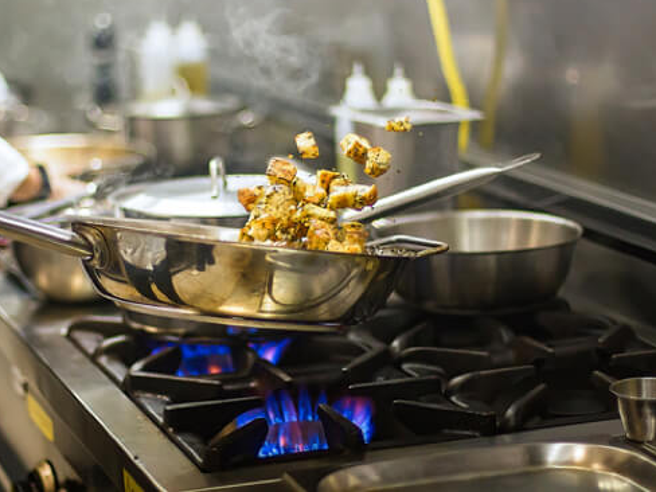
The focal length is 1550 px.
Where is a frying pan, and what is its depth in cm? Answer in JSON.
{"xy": [226, 265], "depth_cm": 144.0}
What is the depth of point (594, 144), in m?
1.88
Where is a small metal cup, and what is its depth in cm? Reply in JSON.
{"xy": [649, 406], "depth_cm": 137.1}
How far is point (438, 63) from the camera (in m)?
2.23
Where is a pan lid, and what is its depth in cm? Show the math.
Position in the image: (190, 195)
Endpoints: (114, 203), (266, 183)
Size in the image = √((266 − 114)² + (203 − 183)²) = 153 px
True size ≈ 17.0 cm
Distance from the camera = focal length × true size ÷ size in the image = 1550 × 17.0 ÷ 153 = 172.2 cm
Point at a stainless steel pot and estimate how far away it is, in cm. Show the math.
Position in the image: (485, 258)
Endpoints: (378, 234), (571, 253)
Size in the image = √((571 − 378)² + (253 − 234)²) = 194 px
True size ≈ 20.8 cm
Distance from the camera = focal length × true size ÷ size in the image = 1550 × 20.8 ÷ 194 = 166.2 cm
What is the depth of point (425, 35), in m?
2.27
